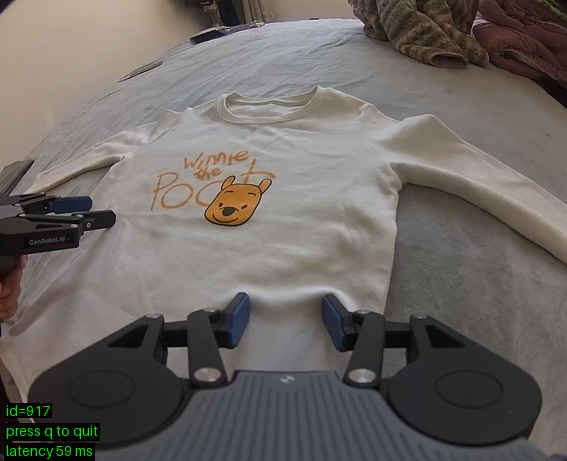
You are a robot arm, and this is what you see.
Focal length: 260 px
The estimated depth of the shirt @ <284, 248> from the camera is 186 mm.
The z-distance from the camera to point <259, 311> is 160 mm.
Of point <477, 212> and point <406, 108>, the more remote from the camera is point <406, 108>.
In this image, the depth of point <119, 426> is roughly 34 mm.
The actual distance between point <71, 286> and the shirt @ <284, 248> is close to 216 mm.
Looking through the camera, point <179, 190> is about 248 mm away.
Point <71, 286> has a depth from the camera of 195 mm.
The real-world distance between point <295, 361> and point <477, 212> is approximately 184 mm.
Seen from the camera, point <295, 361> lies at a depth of 138 mm.
